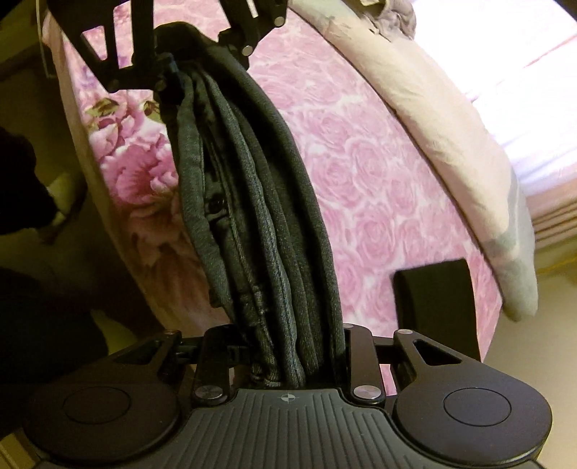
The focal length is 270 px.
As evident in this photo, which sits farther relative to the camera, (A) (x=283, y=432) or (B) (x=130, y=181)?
(B) (x=130, y=181)

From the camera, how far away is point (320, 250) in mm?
91

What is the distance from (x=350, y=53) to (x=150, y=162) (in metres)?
0.702

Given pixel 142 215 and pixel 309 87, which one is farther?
pixel 309 87

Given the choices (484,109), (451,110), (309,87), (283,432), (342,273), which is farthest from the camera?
(484,109)

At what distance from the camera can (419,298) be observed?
51.9cm

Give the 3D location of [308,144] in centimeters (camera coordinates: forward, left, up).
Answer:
(54.6, -5.0, 23.4)

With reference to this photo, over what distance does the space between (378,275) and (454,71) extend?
173.7 cm

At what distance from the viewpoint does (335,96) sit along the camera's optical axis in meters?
0.651

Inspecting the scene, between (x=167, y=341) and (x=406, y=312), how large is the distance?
52.2 centimetres

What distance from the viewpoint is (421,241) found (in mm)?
634

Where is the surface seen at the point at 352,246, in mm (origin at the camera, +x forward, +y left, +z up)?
(520, -131, 15)

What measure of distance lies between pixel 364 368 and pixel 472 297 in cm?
75.8

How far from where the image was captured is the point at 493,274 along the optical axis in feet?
2.612

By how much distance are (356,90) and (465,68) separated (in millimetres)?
1299

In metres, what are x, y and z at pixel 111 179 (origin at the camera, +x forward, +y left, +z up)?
(0.338, 0.261, 0.114)

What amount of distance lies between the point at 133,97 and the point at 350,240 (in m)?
0.503

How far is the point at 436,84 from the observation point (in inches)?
33.43

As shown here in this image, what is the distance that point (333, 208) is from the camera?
1.724 ft

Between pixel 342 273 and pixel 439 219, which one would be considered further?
pixel 439 219

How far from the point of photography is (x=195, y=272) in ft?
1.190

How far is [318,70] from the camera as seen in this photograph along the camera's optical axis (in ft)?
2.170

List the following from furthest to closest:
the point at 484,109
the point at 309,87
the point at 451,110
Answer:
the point at 484,109, the point at 451,110, the point at 309,87
